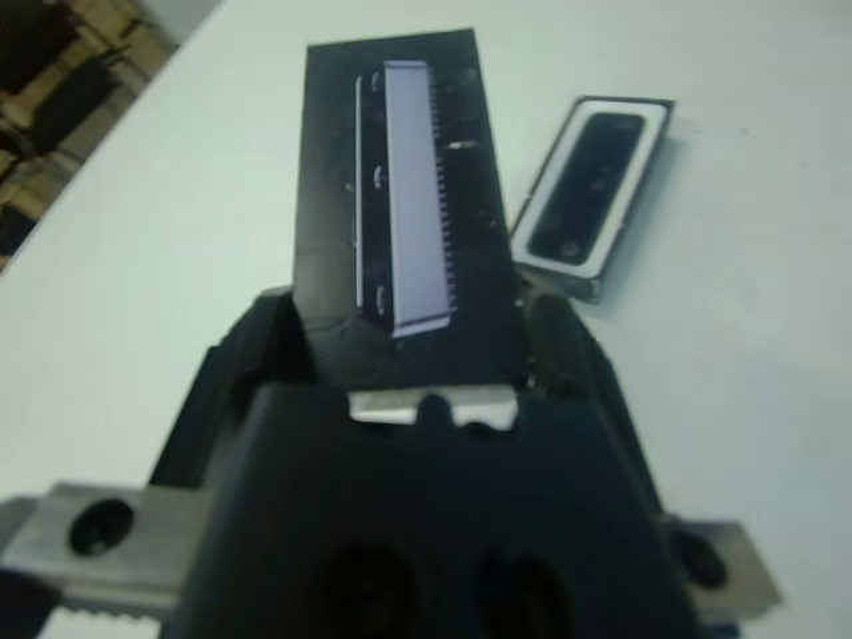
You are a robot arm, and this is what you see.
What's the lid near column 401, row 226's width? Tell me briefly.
About 54 millimeters, judging by the image.
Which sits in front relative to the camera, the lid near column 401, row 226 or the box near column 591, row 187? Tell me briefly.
The nearer one is the lid.
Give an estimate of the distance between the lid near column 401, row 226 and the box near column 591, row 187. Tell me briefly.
About 132 millimeters, straight-line.
